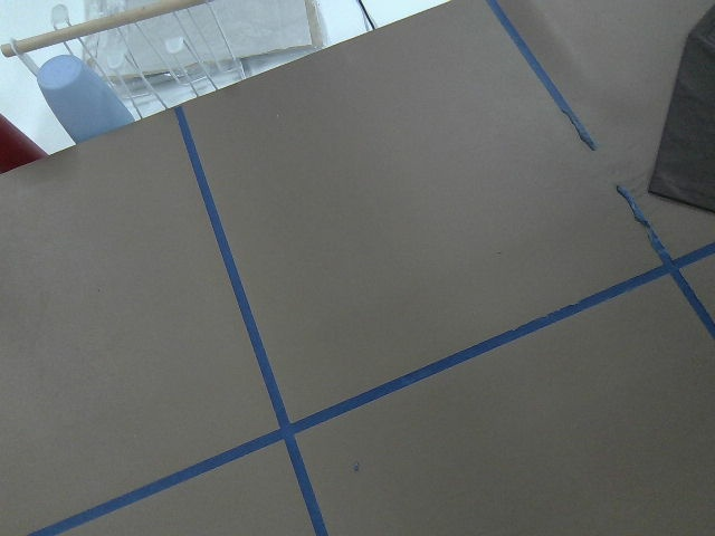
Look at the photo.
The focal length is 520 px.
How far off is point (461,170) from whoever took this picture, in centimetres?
About 56.1 centimetres.
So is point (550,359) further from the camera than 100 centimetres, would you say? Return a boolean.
false
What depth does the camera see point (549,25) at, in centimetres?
Maybe 61.5 centimetres.
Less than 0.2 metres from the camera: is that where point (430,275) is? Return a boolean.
false
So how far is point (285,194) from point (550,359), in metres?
It's about 0.319 metres.
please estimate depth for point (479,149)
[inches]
Somewhere near 22.3 inches.
